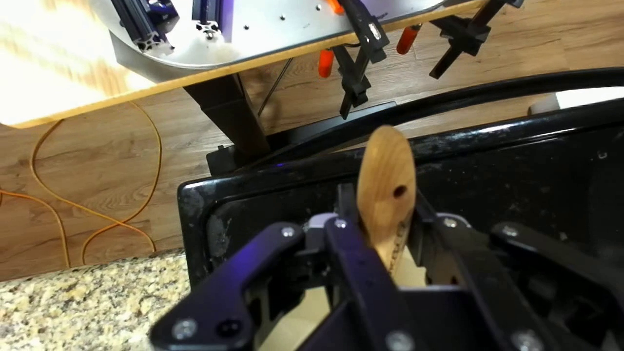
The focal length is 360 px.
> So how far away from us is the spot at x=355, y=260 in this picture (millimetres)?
98 mm
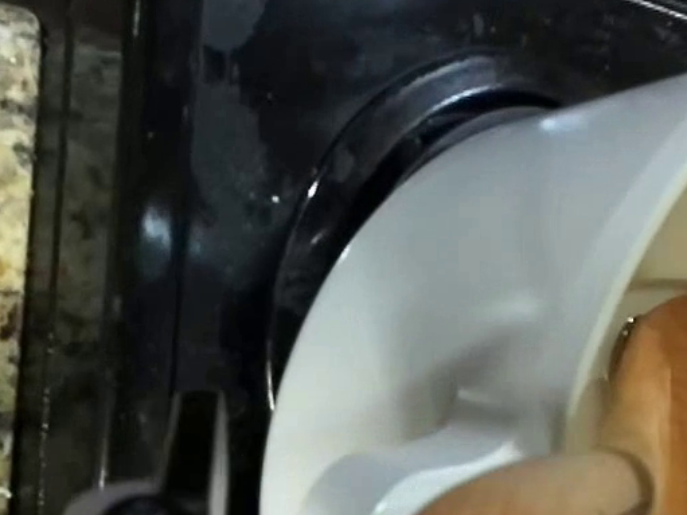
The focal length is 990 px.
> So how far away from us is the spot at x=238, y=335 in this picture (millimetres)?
265 mm
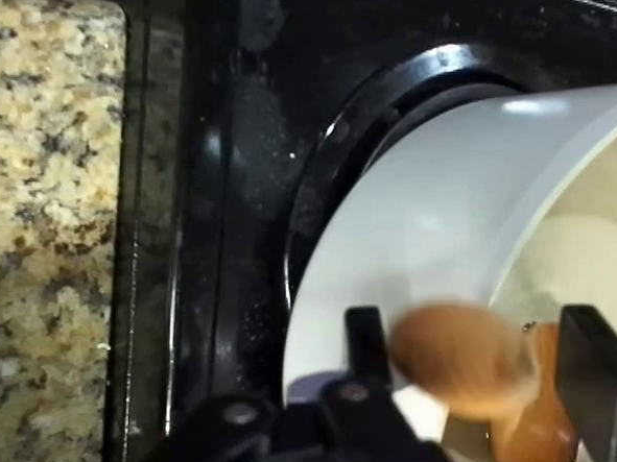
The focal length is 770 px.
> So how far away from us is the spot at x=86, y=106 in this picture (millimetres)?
309 mm
